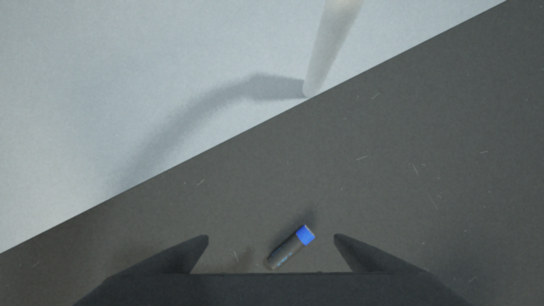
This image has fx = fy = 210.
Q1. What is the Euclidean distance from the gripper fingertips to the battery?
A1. ~158 millimetres

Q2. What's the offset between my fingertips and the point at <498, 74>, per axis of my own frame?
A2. right 317 millimetres, up 173 millimetres and forward 147 millimetres

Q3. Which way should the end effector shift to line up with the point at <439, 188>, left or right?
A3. right

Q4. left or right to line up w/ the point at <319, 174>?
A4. right

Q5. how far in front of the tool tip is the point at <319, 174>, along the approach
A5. ~161 millimetres

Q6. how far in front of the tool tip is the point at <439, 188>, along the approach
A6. ~151 millimetres

